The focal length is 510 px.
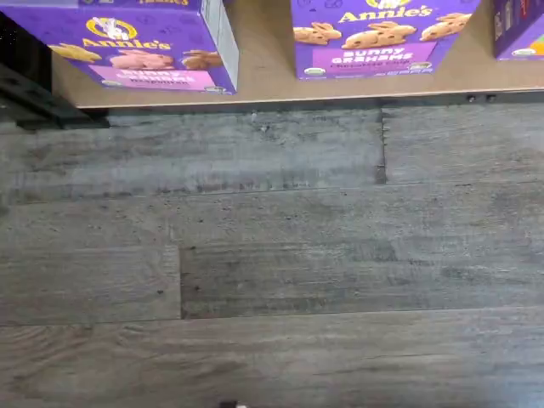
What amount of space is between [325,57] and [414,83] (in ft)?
0.367

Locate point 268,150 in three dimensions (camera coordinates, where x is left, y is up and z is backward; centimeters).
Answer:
(1.3, 7.3, -59.6)

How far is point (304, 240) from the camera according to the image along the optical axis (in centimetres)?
58.3

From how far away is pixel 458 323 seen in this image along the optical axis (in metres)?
0.565

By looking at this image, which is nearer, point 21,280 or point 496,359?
point 496,359

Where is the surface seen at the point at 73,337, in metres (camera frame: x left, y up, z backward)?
(0.236, -0.143, -0.592)

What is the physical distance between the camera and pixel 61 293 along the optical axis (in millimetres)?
596

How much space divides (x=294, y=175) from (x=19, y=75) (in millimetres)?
292

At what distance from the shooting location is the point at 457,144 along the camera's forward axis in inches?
22.95

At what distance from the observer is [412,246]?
22.65 inches

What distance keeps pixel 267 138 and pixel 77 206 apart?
236mm

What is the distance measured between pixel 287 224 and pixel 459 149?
212 mm

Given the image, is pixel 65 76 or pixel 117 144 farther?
pixel 117 144

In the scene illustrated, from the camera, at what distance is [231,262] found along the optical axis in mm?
586

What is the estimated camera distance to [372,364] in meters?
0.567

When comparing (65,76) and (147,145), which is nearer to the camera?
(65,76)

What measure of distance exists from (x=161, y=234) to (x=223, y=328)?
0.426 ft

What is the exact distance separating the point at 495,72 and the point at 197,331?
420 millimetres

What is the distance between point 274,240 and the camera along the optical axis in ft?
1.920

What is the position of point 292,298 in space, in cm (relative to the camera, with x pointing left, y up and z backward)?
(-1.5, -9.7, -57.9)

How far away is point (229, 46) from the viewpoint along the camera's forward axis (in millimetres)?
464
